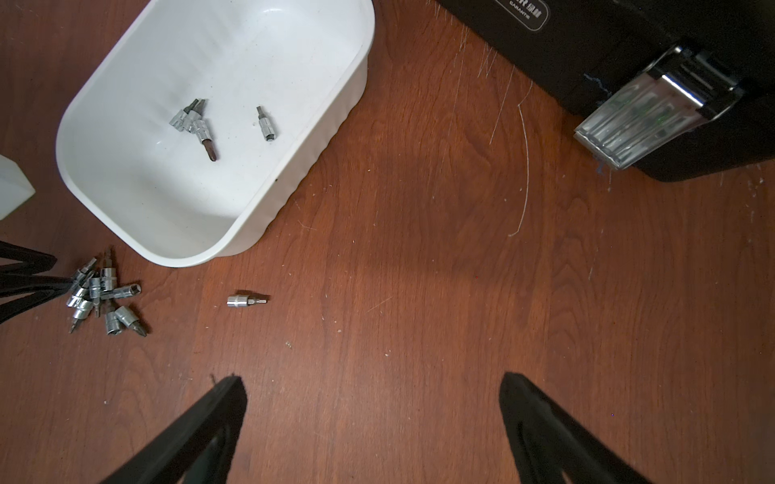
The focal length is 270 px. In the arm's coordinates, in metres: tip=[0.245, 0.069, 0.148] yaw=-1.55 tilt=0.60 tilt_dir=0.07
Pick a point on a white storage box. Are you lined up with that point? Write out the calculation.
White storage box: at (278, 54)
Where the gripper would land if lowered straight down: (384, 325)
Offset right in the image ≈ -0.102 m
Offset up in the image ≈ 0.237 m
Image right, in the arm's axes = (cos(yaw), sin(yaw)) = (cos(-1.55), sin(-1.55)) = (0.021, -1.000)
Image up, in the arm's axes = (-sin(yaw), cos(yaw)) = (1.000, 0.021)
Move = offset right · image right + offset up · image up = -0.102 · (0.021, -1.000) + 0.237 · (1.000, 0.021) = (0.235, 0.107) m
Target = tip + move = (0.245, 0.069) + (0.235, 0.107) = (0.480, 0.176) m
Distance to move = √(0.235² + 0.107²) = 0.258 m
Lined up (within 0.02 m)? 0.258 ≥ 0.02, so no
